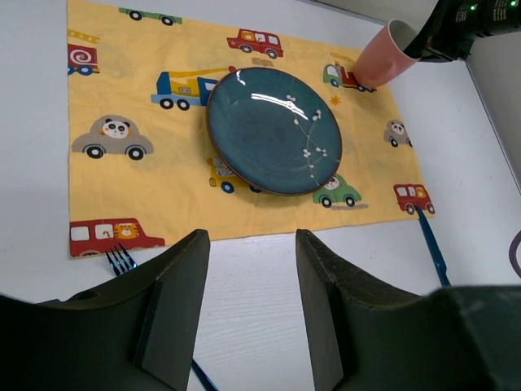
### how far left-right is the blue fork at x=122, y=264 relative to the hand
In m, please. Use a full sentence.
The side offset from the fingertips to the blue fork at x=122, y=264 works out to 0.147 m left.

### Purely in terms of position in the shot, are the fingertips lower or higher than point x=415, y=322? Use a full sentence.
The fingertips are higher in the shot.

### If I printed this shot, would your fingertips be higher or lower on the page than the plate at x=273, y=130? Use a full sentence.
The fingertips are lower in the shot.

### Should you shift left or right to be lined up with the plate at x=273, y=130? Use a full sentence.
Measured against the claw, the plate at x=273, y=130 lies right.

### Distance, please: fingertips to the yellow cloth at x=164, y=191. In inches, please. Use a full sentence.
The Euclidean distance from the gripper fingertips to the yellow cloth at x=164, y=191 is 10.6 in.

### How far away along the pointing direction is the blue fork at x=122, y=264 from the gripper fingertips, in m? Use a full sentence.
In the pointing direction, the distance still to close between the jaws and the blue fork at x=122, y=264 is 0.082 m.

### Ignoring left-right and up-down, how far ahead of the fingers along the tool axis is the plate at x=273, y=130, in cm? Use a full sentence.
The approach depth from the fingertips to the plate at x=273, y=130 is about 30.1 cm.

